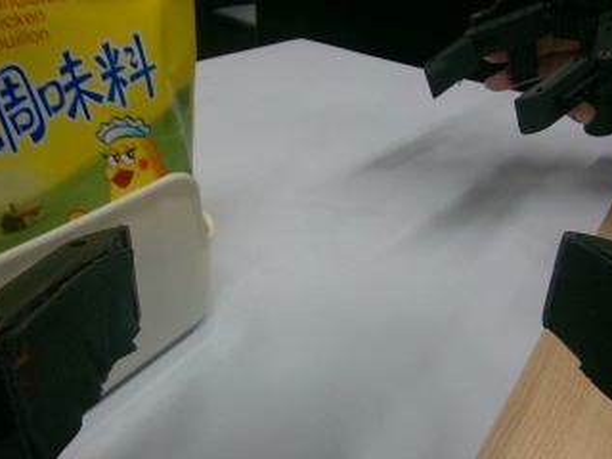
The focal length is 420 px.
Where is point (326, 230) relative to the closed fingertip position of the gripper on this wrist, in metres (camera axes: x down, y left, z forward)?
(-0.007, -0.004, 0.158)

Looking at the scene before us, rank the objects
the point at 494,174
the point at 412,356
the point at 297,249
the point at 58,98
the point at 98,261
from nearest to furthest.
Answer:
the point at 98,261
the point at 58,98
the point at 412,356
the point at 297,249
the point at 494,174

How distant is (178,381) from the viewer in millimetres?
180

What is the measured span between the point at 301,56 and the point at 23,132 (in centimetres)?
54.1

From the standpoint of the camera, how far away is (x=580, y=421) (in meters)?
0.194

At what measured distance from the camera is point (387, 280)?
23.7 cm

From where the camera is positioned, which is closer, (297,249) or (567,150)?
(297,249)

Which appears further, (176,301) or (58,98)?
(176,301)

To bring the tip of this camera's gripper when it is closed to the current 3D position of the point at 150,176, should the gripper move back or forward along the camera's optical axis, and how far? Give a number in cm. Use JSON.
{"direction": "forward", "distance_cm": 3.5}

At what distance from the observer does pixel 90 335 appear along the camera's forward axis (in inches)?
2.68

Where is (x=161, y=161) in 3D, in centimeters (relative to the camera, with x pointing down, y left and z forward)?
(-2.5, 5.3, 15.2)

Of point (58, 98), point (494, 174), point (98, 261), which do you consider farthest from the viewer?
point (494, 174)

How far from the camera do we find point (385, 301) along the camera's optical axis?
0.738 feet

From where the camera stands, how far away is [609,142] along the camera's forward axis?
400mm

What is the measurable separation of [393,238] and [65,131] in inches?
7.80

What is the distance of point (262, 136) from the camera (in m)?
0.382

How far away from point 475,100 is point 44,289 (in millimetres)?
503

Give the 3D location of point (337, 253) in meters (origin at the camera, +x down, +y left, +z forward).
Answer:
(0.015, -0.019, 0.255)

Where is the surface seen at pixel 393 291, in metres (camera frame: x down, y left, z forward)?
(0.034, -0.048, 0.230)

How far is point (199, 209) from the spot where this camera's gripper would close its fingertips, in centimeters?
7.0

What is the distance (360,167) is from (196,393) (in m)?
0.225

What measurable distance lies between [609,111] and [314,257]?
9.08 inches

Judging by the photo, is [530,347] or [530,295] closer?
[530,347]

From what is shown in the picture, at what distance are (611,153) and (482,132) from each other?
0.370 feet

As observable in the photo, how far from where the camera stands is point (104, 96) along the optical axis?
0.129 metres

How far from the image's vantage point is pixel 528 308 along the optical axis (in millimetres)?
225

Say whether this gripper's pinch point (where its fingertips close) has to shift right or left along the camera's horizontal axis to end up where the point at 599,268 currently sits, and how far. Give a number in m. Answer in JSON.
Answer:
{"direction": "right", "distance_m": 0.041}
